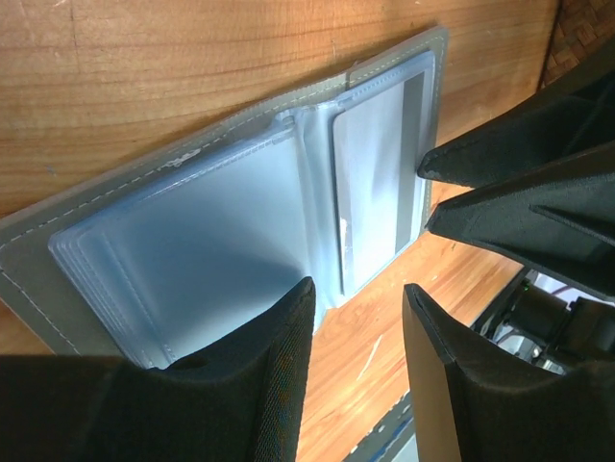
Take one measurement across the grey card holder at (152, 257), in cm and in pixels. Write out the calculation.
Actual span ≈ 14.7 cm
Edges: (32, 330), (423, 153)
Span in the image = √((423 - 32)² + (330 - 153)²) = 429 px
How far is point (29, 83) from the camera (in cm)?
7.5
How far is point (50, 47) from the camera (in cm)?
7.5
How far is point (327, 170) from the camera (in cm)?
14.1
